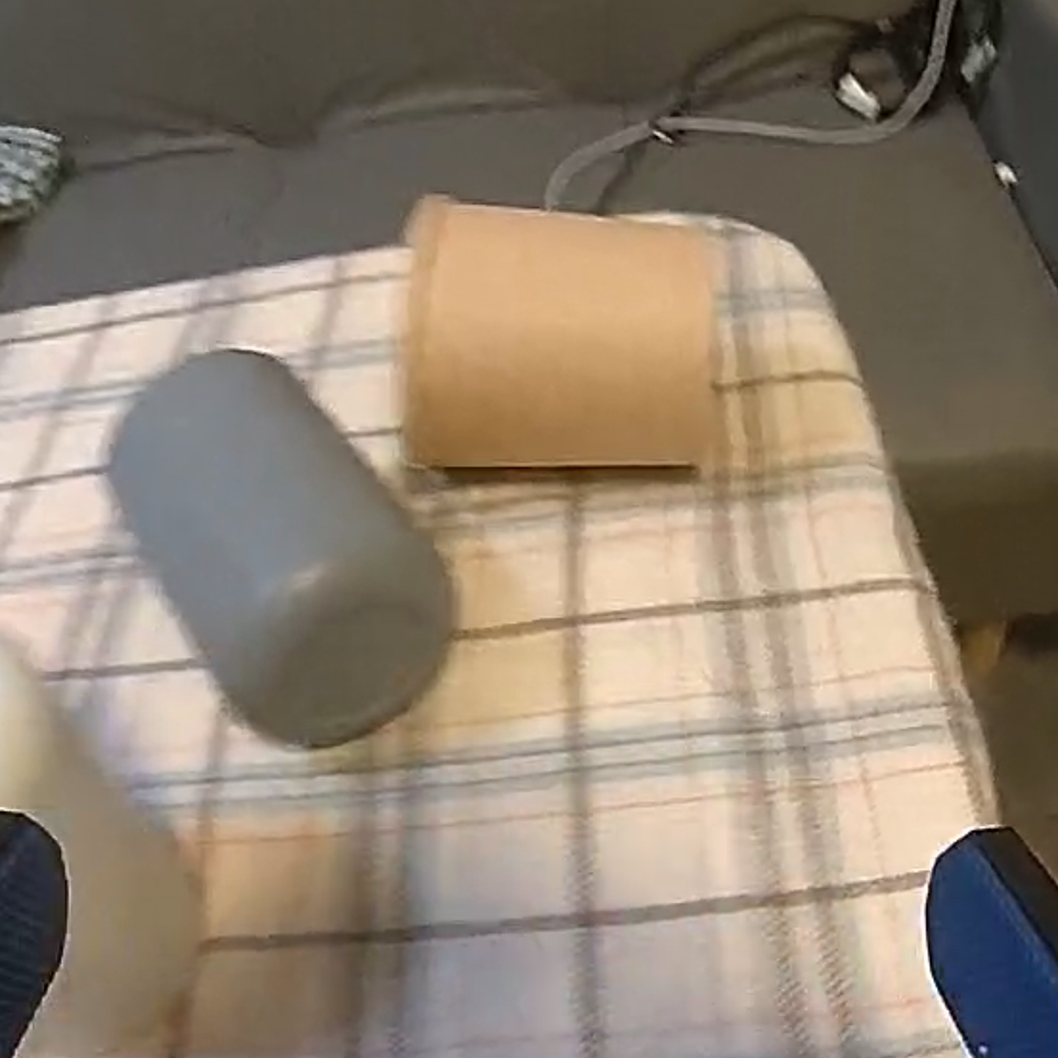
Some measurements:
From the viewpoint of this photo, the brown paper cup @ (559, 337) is 33 cm away.
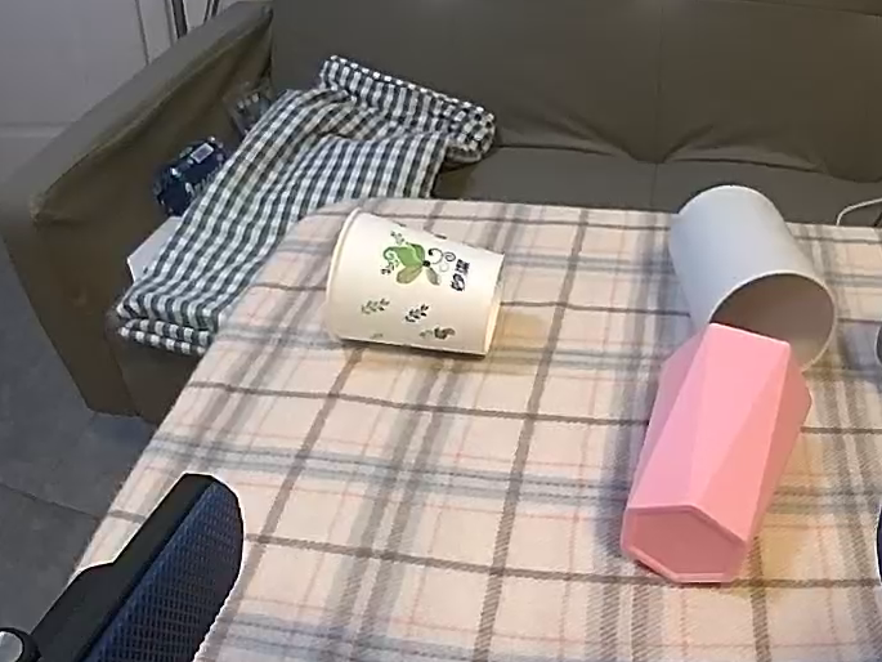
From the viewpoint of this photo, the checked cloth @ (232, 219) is 85 cm away.
